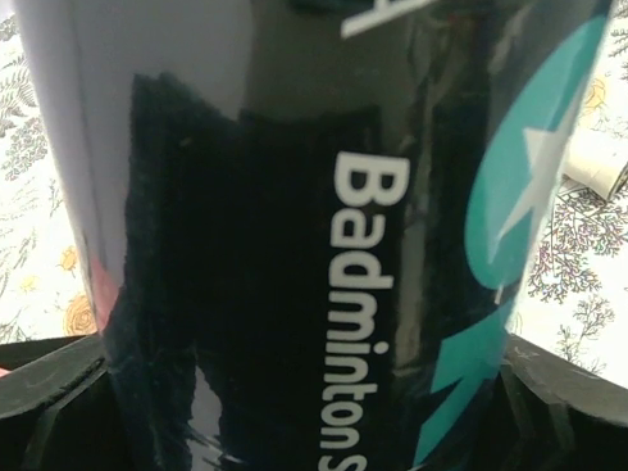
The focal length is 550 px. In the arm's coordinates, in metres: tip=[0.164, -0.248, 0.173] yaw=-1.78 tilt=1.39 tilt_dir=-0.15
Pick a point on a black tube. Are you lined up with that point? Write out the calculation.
Black tube: at (287, 67)
Going straight down, the gripper lands at: (416, 414)
Offset right in the image: about 0.033 m (as if seen from straight overhead; perspective puts the point's pixel left of the landing spot)
Offset up in the image: about -0.020 m (as if seen from straight overhead; perspective puts the point's pixel above the landing spot)
Image right, in the arm's axes = (cos(yaw), sin(yaw)) = (cos(-1.78), sin(-1.78)) = (-0.208, -0.978)
Image up, in the arm's axes = (-sin(yaw), cos(yaw)) = (0.978, -0.208)
Move = offset right * image right + offset up * image up = 0.033 * (-0.208, -0.978) + (-0.020) * (0.978, -0.208) = (-0.026, -0.028) m
Goal = tip + move = (0.164, -0.248) + (-0.026, -0.028) = (0.138, -0.276) m
Length of the move = sqrt((-0.026)^2 + (-0.028)^2) = 0.038 m
Lined up (within 0.02 m)? 0.038 >= 0.02, so no
